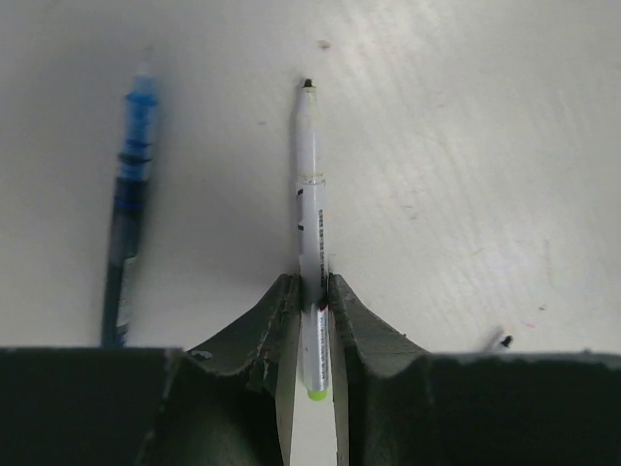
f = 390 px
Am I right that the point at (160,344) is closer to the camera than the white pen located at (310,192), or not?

No.

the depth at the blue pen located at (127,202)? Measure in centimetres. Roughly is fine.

Around 12 cm.

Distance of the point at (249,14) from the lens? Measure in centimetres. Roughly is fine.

Around 11 cm.

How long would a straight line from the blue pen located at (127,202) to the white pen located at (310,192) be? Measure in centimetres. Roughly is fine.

Around 6 cm.

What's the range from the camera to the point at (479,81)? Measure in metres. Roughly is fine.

Around 0.13 m.

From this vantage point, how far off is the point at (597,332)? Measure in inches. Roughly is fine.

Around 7 in.

